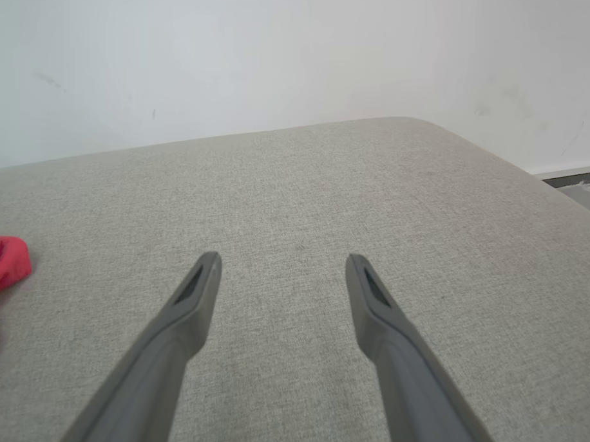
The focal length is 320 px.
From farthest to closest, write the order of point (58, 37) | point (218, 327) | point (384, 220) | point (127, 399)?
point (58, 37), point (384, 220), point (218, 327), point (127, 399)

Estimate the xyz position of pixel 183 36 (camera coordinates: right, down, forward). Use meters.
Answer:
(-0.193, -0.321, 0.534)

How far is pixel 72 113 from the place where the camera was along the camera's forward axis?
0.563m

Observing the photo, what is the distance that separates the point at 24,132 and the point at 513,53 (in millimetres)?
1010

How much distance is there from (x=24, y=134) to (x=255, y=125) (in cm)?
43.4

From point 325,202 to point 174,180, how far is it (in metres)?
0.153

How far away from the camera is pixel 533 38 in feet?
2.205

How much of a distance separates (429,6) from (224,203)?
0.599 m

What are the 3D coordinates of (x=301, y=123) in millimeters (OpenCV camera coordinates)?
(12, -205, 666)

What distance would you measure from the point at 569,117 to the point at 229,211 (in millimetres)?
975

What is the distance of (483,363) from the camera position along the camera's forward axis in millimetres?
164

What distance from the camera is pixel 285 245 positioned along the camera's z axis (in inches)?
9.02

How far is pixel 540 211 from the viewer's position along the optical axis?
0.879ft

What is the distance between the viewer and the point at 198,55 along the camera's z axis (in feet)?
1.824

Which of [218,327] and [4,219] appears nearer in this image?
[218,327]

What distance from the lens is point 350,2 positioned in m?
0.559

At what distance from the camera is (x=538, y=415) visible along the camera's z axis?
14.3cm

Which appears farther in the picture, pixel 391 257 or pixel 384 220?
pixel 384 220

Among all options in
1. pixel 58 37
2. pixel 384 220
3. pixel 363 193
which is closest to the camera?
pixel 384 220

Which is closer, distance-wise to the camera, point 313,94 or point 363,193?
point 363,193

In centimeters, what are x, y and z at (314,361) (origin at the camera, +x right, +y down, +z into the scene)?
(1.0, 7.2, 16.5)

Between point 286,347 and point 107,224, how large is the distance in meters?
0.180

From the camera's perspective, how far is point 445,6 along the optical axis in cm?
59.8
